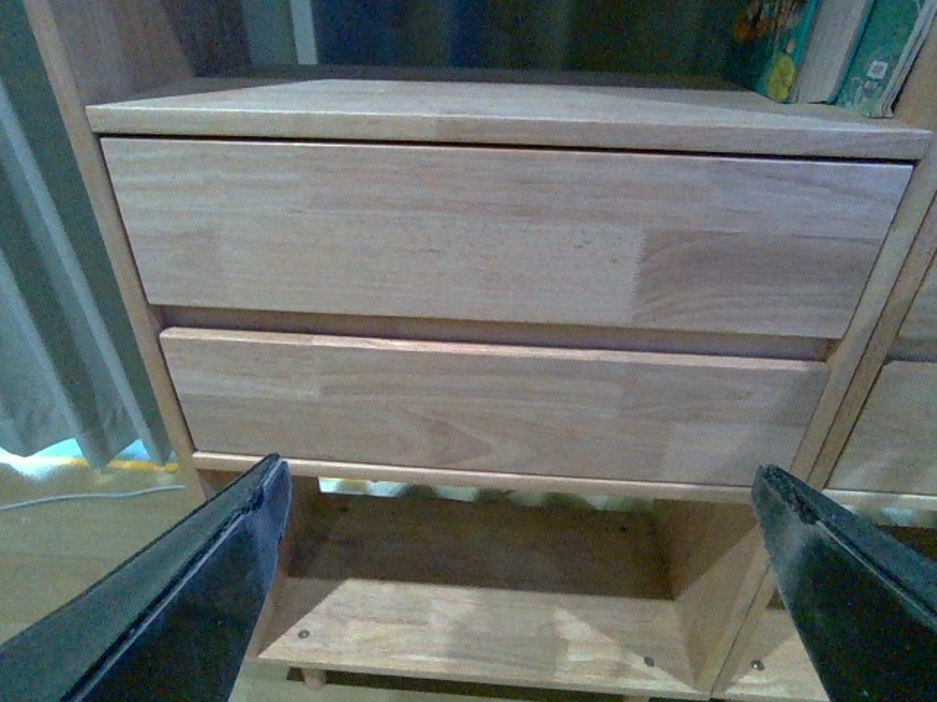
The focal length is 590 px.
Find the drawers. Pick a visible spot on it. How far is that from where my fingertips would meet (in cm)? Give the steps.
Where the fingertips would meet: at (518, 480), depth ≈ 10.2 cm
Drawers: at (498, 236), depth ≈ 41.5 cm
Ahead = object depth − fingertip depth = 41.5 − 10.2 = 31.3 cm
Right of the fingertips ≈ 1.3 cm
Down from the fingertips ≈ -10.8 cm
Total distance = √(ahead² + right² + down²) = √(31.3² + 1.3² + (-10.8)²) = 33.1 cm
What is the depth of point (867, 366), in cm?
44.9
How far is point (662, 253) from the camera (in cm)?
41.3
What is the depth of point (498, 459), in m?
0.528
